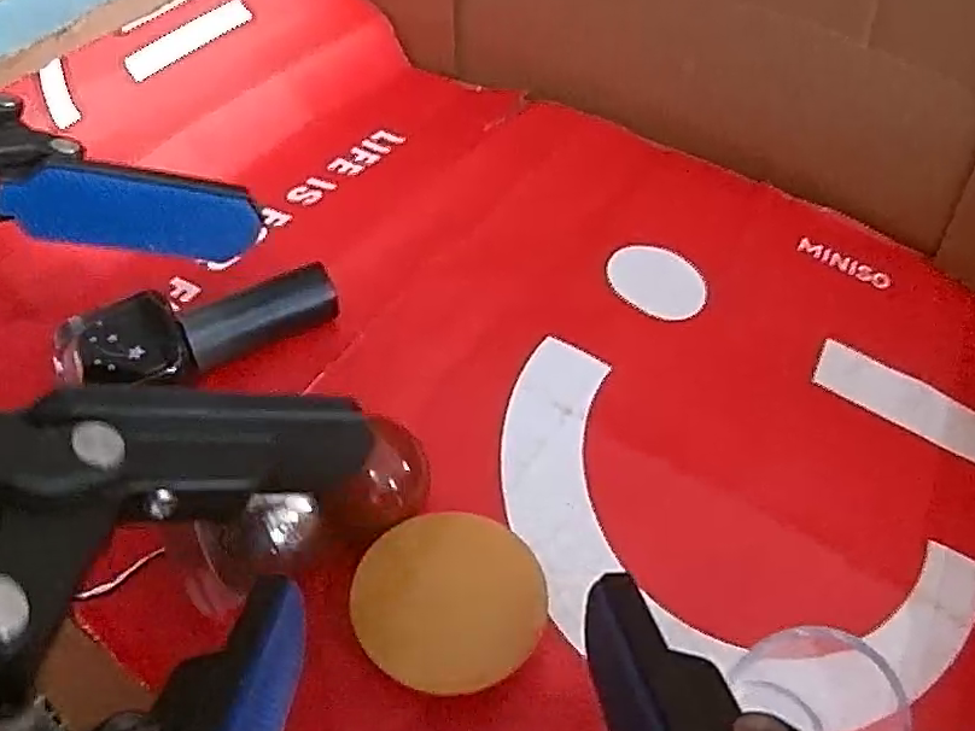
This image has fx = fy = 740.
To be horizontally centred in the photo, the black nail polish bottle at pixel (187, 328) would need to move right.
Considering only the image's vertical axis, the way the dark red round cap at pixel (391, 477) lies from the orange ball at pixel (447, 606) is up.
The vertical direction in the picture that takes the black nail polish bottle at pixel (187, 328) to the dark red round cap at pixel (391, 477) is down.
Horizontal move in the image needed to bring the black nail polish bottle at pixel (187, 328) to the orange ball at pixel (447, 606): right.
